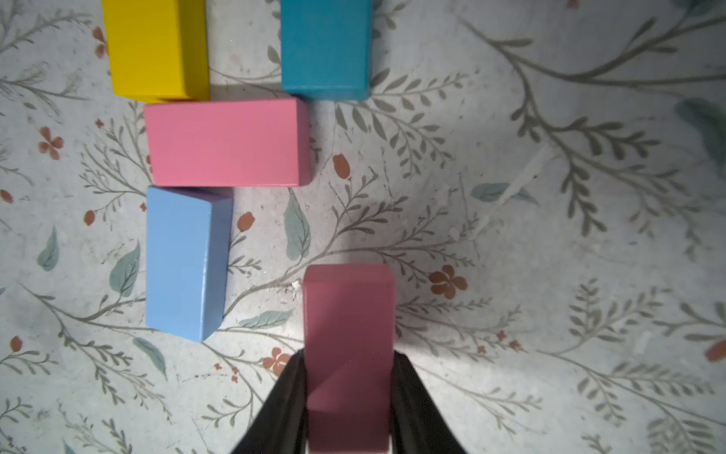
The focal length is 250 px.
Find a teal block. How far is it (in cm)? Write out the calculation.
Pixel: (326, 47)
Endpoints: (281, 50), (370, 50)
Apparent span = 370 - 281 = 89 px
Real span: about 3.0 cm
Distance from the camera = focal length * real span / apparent span = 250 * 3.0 / 89 = 8.4 cm
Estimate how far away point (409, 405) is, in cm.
6.9
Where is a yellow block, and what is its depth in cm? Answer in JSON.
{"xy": [157, 49], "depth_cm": 9.0}
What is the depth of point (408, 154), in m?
0.099
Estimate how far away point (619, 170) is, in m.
0.090
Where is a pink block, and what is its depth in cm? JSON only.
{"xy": [226, 144], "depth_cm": 9.4}
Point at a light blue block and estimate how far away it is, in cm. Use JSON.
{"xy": [185, 263], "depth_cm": 10.6}
